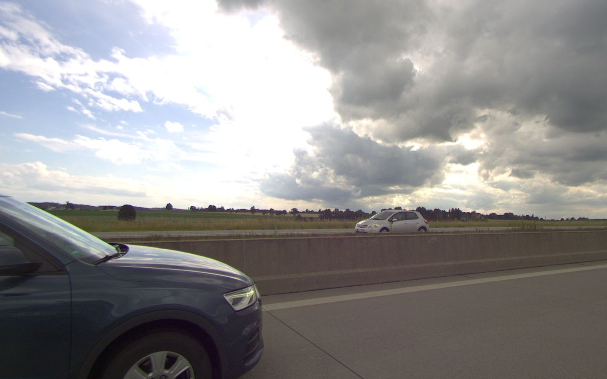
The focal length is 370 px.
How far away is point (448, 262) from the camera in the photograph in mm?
8186

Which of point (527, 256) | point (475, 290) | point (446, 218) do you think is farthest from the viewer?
point (446, 218)

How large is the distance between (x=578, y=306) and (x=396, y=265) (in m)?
3.15

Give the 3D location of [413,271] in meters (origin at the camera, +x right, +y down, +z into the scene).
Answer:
(2.46, 1.68, 7.69)

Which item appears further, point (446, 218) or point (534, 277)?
point (446, 218)

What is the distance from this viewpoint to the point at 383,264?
7409 millimetres

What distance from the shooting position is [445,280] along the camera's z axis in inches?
285

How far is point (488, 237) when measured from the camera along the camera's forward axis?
9.05 metres

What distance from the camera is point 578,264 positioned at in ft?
31.0

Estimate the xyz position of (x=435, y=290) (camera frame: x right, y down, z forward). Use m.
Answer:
(2.43, 1.73, 6.36)

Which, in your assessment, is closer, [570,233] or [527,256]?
[527,256]

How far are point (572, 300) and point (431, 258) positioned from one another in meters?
2.80

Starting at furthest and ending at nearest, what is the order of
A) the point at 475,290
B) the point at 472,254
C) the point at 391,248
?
the point at 472,254 > the point at 391,248 > the point at 475,290

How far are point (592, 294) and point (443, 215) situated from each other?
14.6 m

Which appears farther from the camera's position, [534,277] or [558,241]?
[558,241]

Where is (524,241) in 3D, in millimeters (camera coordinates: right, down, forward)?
(6174, 1356, 9652)

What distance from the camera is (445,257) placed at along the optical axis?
27.0 feet

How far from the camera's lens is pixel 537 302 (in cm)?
560

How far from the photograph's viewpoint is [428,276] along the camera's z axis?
7593 millimetres

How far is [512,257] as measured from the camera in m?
9.26

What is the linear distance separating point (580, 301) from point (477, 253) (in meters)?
3.11

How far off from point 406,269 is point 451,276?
111 cm

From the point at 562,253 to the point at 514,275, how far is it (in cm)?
386
